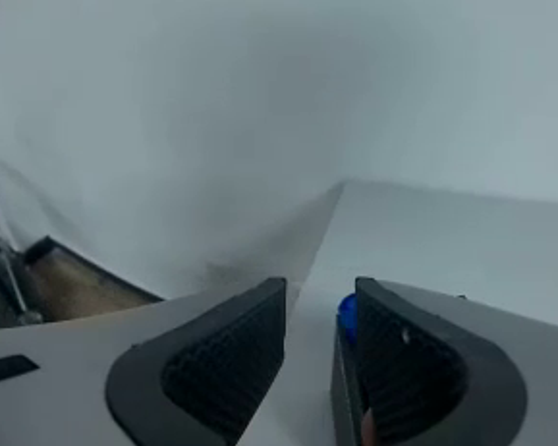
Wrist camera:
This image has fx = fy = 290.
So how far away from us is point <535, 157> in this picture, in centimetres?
Estimated at 34.3 cm.

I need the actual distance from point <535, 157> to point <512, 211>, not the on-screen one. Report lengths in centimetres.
Around 9.1 cm.

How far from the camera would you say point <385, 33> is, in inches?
Roughly 12.7 in.

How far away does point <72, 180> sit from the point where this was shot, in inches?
That's 34.7 in.

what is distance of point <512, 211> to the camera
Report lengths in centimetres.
It's 37.6 cm away.

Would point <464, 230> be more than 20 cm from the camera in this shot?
yes

